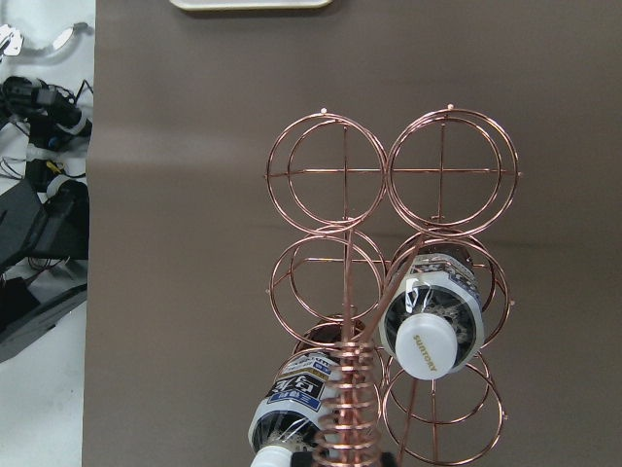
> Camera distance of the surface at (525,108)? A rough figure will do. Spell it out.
twenty inches
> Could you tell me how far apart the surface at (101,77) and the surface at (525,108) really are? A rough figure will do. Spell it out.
twenty-one inches
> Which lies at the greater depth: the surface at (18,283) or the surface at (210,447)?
the surface at (18,283)
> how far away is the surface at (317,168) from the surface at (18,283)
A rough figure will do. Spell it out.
twenty-one inches
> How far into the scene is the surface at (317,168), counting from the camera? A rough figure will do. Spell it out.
twenty-two inches
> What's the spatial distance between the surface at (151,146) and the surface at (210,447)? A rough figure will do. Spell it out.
sixteen inches
